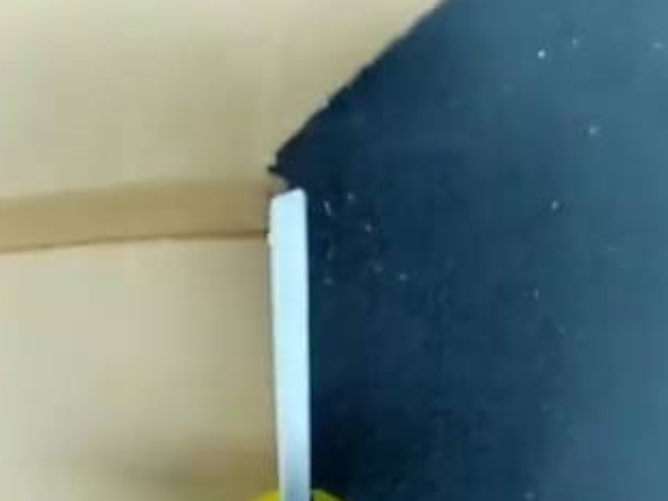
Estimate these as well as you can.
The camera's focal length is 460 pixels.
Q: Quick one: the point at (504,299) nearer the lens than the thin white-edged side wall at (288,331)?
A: nope
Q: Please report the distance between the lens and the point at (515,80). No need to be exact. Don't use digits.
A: five inches
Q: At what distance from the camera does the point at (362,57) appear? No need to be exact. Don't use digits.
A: four inches
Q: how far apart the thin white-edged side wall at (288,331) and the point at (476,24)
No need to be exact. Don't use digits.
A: four inches
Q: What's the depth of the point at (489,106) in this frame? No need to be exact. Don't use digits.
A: four inches
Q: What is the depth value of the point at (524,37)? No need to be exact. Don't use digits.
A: five inches
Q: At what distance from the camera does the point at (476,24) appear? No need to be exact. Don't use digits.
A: five inches
